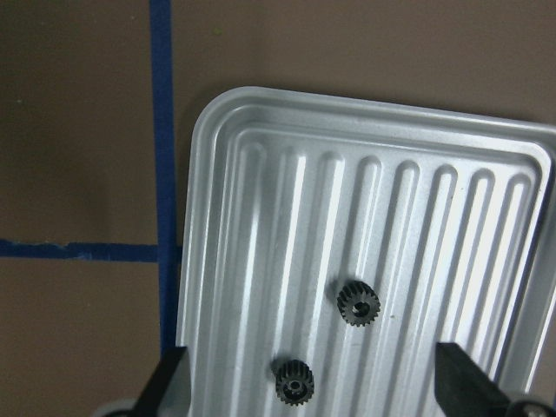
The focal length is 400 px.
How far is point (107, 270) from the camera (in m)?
0.218
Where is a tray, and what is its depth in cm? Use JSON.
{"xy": [317, 193], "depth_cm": 21.1}
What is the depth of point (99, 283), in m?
0.220
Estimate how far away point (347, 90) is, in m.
0.202
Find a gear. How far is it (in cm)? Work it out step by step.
Location: (358, 300)
Opposite edges: (348, 284), (368, 323)
Size in the image = sqrt((368 - 348)**2 + (323 - 284)**2) = 44 px
True size ~ 2.3 cm
Depth = focal length * true size / size in the image = 400 * 2.3 / 44 = 20.9 cm
